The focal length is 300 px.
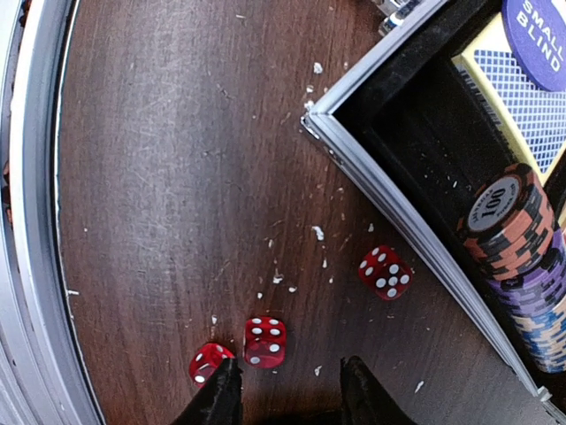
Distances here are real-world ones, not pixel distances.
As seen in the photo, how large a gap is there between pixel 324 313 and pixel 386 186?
67 mm

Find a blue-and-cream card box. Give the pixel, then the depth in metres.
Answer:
(522, 102), 0.084 metres

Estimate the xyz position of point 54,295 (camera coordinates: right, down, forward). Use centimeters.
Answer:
(-11.2, 4.1, 11.0)

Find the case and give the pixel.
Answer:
(389, 212)

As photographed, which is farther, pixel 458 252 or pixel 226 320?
pixel 226 320

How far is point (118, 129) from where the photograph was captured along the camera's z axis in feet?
0.326

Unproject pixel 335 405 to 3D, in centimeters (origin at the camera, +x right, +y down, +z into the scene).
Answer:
(2.5, 10.3, 13.4)

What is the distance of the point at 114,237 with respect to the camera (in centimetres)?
10.7

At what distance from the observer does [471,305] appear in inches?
3.64

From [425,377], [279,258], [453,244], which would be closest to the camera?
[453,244]

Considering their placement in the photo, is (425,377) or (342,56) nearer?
(342,56)

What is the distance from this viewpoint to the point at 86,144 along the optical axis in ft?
0.324

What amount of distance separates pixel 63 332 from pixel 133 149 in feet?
0.338

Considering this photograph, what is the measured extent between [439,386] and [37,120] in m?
0.247

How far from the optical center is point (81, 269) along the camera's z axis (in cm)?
10.8

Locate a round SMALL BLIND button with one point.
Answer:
(541, 31)

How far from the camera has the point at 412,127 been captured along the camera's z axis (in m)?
0.103

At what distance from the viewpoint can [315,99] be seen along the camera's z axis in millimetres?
104

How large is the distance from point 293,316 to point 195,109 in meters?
0.090

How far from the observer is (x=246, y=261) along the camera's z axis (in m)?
0.113
